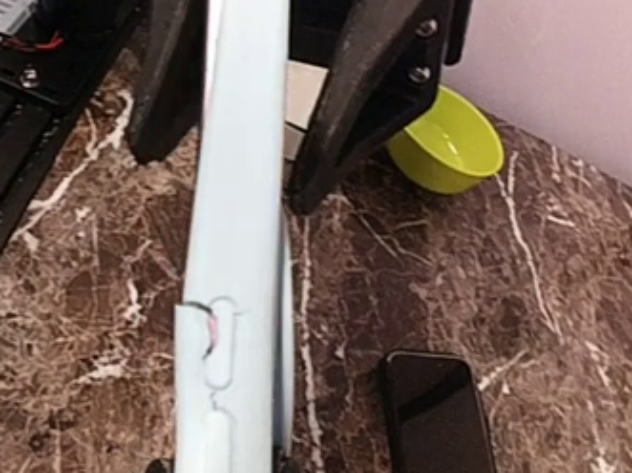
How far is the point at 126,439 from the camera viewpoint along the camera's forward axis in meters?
0.323

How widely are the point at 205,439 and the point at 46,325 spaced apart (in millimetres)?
297

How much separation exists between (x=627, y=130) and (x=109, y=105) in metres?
0.639

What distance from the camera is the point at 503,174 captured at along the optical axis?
0.642m

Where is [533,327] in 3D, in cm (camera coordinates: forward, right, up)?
(52.4, 18.1, -7.7)

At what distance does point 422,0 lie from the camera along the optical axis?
0.535ft

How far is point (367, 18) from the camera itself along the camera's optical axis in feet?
0.535

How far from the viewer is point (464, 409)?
1.388 ft

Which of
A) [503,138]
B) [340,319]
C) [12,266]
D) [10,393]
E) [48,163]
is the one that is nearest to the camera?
[10,393]

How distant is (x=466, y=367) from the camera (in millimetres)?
446

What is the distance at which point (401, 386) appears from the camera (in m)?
0.415

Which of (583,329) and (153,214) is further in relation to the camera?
(583,329)

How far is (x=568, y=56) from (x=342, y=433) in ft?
1.749

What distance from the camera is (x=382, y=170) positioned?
55.6 centimetres

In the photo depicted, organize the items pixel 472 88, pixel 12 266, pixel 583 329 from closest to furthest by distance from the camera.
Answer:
pixel 12 266
pixel 583 329
pixel 472 88

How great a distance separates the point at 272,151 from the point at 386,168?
47.5 cm

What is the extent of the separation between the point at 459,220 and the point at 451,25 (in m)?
0.369

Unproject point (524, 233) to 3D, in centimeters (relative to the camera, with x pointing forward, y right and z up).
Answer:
(59.7, 19.6, -0.1)

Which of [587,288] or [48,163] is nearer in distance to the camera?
[48,163]

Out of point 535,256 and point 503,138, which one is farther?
point 503,138

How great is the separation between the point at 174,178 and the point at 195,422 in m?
0.384

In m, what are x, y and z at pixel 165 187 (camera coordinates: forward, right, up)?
(0.437, -0.103, 0.033)

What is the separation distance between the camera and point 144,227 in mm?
409
